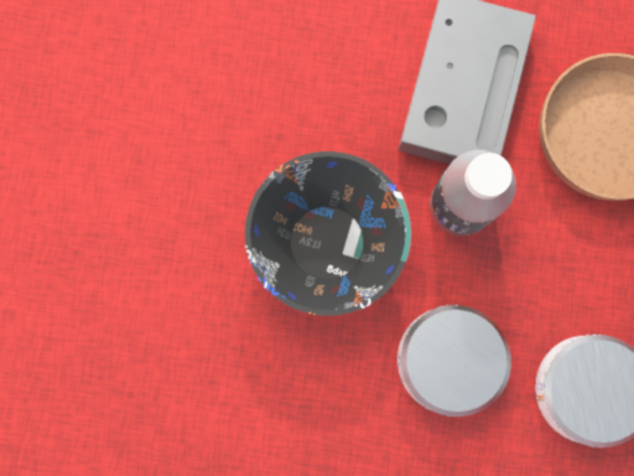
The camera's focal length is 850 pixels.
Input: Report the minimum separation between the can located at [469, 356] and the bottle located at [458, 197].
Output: 2.3 inches.
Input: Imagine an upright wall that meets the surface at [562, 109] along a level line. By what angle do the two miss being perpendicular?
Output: 0°.
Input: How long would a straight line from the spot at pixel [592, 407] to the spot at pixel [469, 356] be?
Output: 3.9 inches.
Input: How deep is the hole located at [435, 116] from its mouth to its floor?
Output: 0.5 inches.
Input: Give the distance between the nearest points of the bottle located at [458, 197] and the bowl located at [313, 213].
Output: 1.1 inches.
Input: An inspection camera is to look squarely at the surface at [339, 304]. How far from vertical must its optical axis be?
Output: 66°.
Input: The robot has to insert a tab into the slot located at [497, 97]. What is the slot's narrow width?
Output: 0.7 inches.
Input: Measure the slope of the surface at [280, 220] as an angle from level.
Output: 62°.
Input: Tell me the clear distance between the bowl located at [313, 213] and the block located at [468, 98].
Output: 1.8 inches.
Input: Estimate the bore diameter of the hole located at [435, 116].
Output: 0.7 inches.
